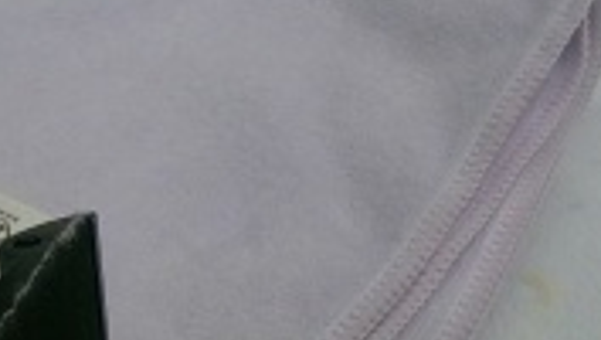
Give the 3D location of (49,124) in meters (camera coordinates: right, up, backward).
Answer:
(-0.065, 0.012, -0.192)

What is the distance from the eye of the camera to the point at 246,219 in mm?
174

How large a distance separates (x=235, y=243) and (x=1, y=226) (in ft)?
0.174

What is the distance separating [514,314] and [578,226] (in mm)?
38

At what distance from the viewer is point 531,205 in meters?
0.195

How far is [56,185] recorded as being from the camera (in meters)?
0.176

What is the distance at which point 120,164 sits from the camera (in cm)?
18.4

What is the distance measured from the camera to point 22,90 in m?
0.199

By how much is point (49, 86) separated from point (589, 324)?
0.153m

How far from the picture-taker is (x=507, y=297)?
0.183m

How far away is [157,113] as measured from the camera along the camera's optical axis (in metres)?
0.199

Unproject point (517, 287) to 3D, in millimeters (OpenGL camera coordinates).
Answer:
(55, -30, -186)

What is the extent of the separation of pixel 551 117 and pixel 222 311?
0.359 feet

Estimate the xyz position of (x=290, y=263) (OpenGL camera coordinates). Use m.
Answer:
(-0.002, -0.021, -0.164)

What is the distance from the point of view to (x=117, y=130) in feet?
0.633

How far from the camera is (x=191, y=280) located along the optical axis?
16.0 centimetres
